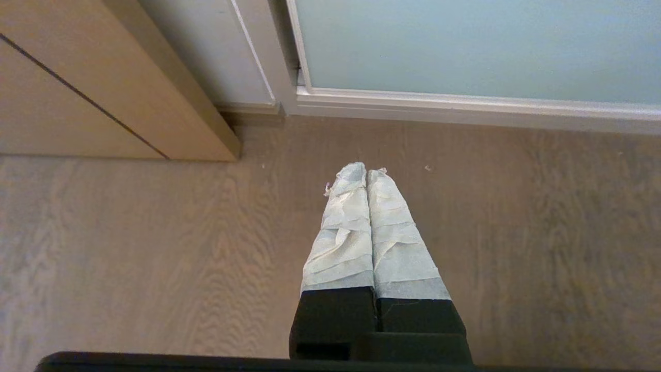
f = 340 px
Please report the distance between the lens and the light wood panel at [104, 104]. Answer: The z-distance from the camera to the light wood panel at [104, 104] is 52 centimetres.
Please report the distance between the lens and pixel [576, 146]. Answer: The z-distance from the camera to pixel [576, 146] is 72 centimetres.
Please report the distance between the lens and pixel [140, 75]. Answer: The z-distance from the camera to pixel [140, 75] is 44 centimetres.
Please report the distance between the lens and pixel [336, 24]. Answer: The z-distance from the camera to pixel [336, 24] is 52 centimetres.
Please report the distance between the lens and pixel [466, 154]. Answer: The z-distance from the camera to pixel [466, 154] is 73 centimetres.
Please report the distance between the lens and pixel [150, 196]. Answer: The z-distance from the camera to pixel [150, 196] is 73 centimetres.
